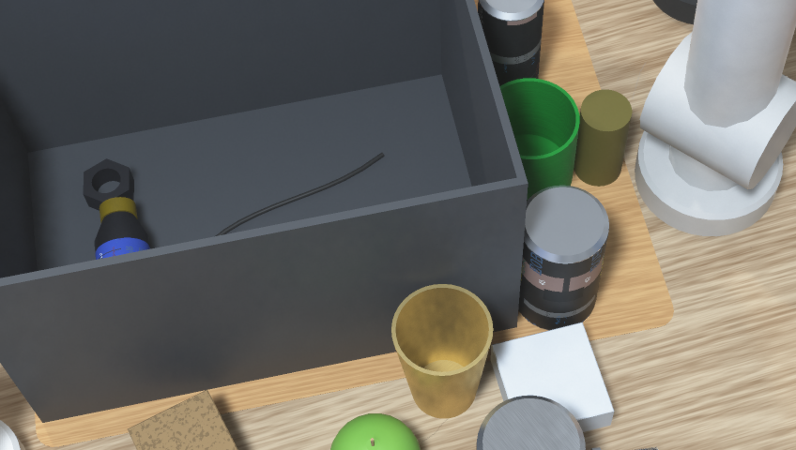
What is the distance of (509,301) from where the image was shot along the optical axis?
1064 mm

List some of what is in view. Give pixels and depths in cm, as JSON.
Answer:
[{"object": "nut", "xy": [103, 176], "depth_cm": 118.0}, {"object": "box", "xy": [555, 373], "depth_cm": 105.4}]

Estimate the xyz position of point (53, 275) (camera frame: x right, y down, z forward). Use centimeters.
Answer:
(-22.2, 3.2, 89.7)

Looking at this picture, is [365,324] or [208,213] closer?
[365,324]

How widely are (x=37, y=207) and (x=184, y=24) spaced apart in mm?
213

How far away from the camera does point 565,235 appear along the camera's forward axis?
1008 millimetres

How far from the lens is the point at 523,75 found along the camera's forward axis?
1.166 metres

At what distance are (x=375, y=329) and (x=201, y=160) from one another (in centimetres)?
24.5

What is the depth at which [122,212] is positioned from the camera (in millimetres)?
1132

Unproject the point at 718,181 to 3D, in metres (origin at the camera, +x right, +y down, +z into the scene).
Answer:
(0.256, -0.035, 1.110)

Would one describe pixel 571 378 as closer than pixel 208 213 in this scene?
Yes

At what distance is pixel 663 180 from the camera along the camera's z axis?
44.49 inches

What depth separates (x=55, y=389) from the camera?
1.038 meters

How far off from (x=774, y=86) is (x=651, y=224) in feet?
0.598

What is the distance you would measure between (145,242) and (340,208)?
0.164m

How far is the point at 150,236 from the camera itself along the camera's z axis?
1160mm

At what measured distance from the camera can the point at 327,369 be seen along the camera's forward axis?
109.6 centimetres

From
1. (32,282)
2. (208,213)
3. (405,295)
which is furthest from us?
(208,213)
